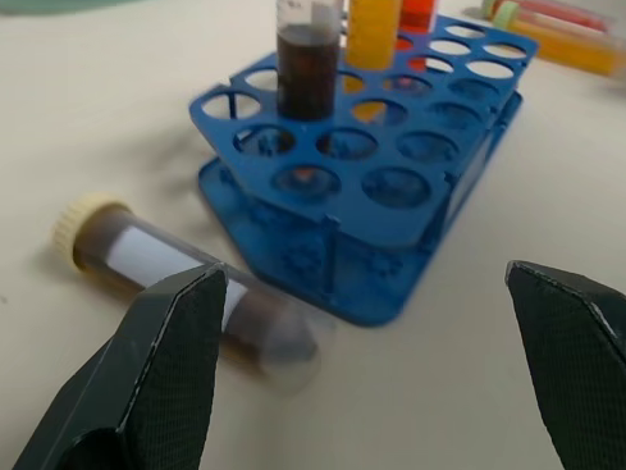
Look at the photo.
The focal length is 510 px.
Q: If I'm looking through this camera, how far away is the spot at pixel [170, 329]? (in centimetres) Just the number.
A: 7.3
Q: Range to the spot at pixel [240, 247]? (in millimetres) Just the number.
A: 222
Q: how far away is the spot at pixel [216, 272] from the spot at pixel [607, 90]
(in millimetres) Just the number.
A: 395
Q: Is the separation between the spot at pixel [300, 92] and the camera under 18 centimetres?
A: No.
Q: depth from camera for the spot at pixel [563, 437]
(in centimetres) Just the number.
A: 8.1
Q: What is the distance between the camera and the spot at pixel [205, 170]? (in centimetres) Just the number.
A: 26.2
